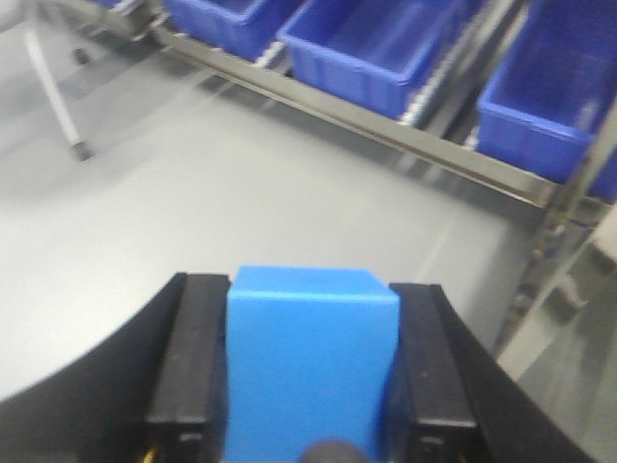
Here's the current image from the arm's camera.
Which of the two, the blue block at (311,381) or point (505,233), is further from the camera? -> point (505,233)
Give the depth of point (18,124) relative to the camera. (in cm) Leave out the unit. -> 171.6
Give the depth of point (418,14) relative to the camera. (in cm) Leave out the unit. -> 158.6
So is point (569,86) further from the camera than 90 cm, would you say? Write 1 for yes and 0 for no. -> 1
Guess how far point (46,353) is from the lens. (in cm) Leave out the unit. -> 110.8
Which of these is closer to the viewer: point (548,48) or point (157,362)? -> point (157,362)
